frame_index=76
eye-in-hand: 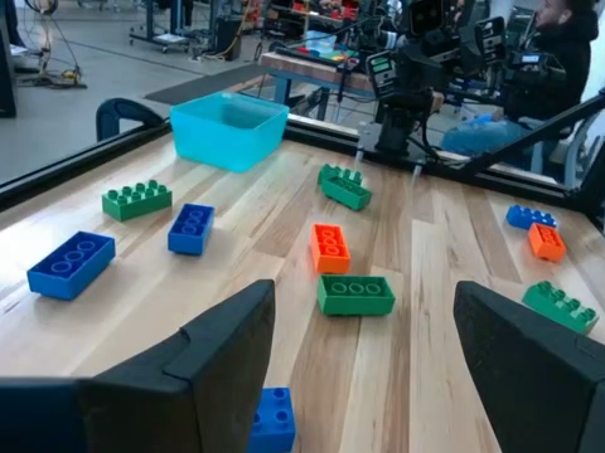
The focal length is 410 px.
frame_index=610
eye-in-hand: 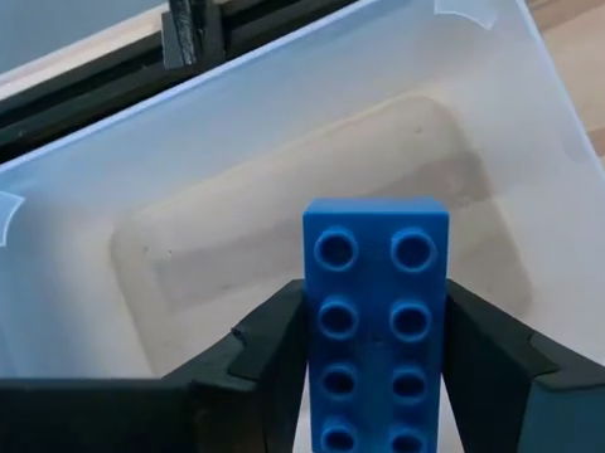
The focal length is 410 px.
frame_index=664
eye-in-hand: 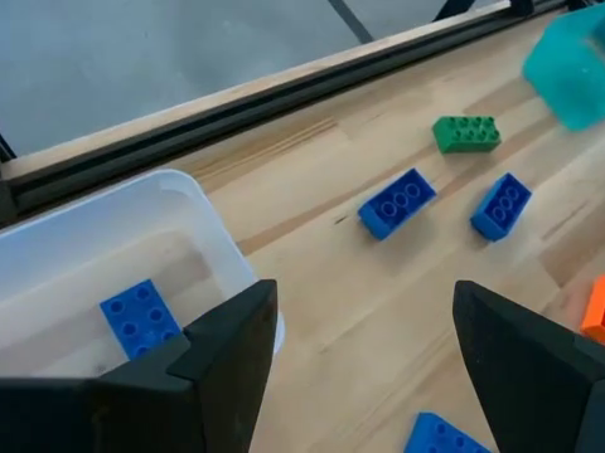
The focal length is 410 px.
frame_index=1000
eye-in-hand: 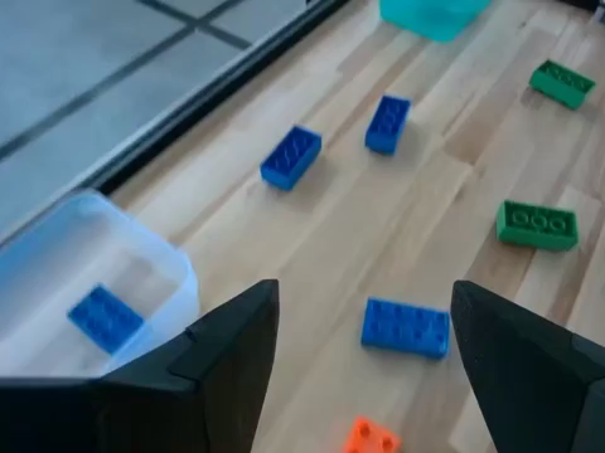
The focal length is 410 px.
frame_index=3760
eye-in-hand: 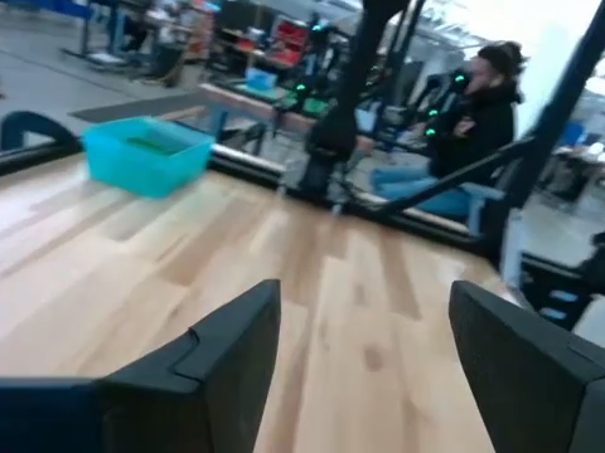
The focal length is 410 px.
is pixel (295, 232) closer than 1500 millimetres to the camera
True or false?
True

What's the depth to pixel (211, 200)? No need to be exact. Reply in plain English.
Around 650 millimetres.

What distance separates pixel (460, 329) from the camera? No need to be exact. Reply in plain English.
Close to 96 millimetres.

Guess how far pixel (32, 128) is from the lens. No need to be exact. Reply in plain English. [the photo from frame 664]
Somewhere near 1221 millimetres.

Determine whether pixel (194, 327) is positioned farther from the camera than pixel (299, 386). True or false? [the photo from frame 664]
False

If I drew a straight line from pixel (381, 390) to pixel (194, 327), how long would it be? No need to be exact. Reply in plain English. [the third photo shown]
Close to 254 millimetres.

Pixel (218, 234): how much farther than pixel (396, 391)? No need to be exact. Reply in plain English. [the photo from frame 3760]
Roughly 183 millimetres.

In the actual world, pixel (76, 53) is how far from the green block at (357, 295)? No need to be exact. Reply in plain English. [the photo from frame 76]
About 5429 millimetres, straight-line.

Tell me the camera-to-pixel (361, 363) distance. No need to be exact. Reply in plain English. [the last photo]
That's 391 millimetres.

